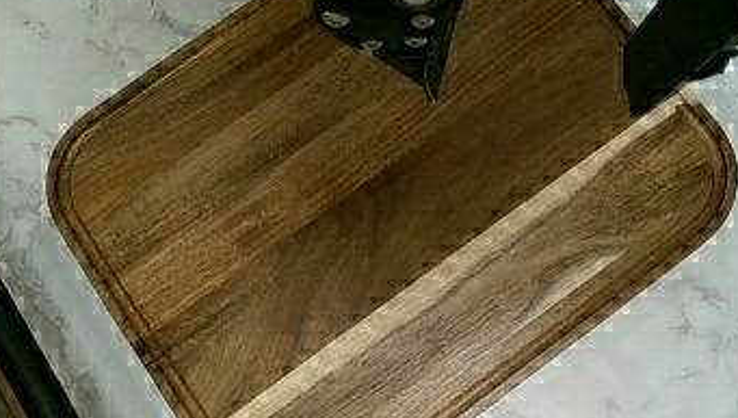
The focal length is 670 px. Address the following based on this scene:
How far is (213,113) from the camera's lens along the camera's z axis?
0.47 m

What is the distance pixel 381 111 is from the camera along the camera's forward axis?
0.46 metres

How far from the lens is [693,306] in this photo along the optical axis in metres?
0.42

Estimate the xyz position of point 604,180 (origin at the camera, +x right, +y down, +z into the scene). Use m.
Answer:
(0.156, -0.019, 0.434)

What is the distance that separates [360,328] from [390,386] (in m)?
0.04

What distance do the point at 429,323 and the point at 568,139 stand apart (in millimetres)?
153

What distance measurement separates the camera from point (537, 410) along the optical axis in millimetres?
422

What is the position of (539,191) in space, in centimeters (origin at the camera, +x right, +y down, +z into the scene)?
(11.3, -1.1, 43.6)

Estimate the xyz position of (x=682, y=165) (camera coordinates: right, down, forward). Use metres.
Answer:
(0.208, -0.029, 0.433)

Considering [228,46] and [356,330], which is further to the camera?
[228,46]

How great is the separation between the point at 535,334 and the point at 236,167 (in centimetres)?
22.6

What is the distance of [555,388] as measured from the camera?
423 millimetres

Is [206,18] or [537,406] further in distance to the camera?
[206,18]

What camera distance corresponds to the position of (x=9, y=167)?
47.5cm

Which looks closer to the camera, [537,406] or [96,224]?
[537,406]

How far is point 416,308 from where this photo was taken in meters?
0.43

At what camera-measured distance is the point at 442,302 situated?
428 mm

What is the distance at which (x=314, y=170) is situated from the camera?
17.74 inches

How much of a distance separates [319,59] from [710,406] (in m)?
0.34

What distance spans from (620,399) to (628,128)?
0.18 m

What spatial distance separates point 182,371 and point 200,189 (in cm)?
11.9
